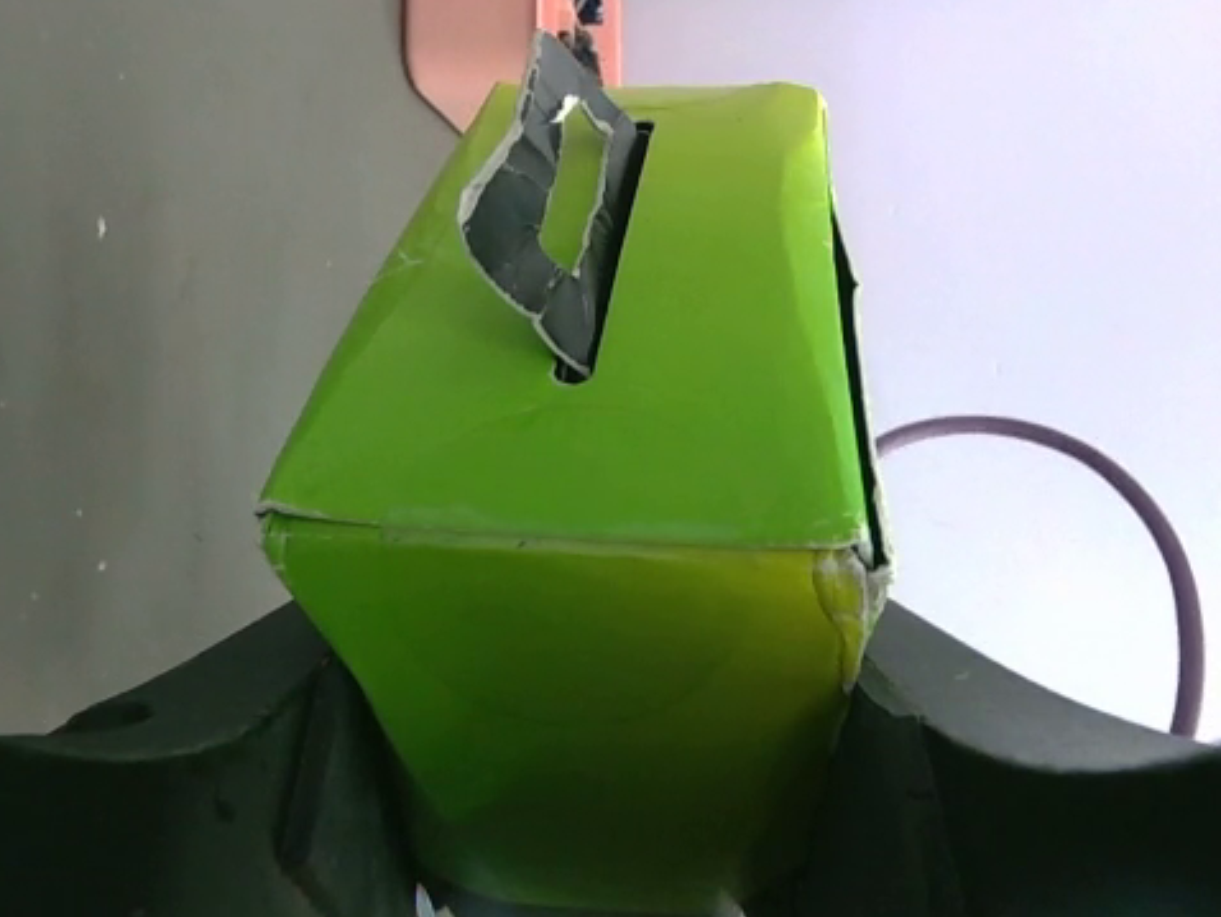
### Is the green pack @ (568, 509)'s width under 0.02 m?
No

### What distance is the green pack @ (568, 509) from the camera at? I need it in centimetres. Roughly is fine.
7 cm

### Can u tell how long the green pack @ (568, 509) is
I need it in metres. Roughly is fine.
0.09 m

